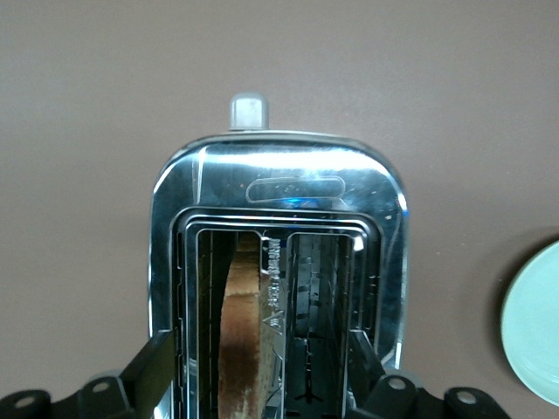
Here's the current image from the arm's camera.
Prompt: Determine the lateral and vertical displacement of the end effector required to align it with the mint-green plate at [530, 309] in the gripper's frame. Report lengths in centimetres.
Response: 27.8 cm to the right / 5.9 cm down

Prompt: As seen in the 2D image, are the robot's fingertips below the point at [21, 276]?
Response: yes

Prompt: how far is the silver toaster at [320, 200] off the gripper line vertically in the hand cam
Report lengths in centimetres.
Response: 6.7 cm up

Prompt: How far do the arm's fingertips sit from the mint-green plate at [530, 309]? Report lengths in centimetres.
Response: 34.4 cm

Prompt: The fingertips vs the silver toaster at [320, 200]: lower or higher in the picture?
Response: lower

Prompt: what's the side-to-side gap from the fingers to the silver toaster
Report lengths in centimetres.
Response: 3.1 cm to the right

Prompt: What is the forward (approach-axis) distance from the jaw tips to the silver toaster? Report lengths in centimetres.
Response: 2.6 cm

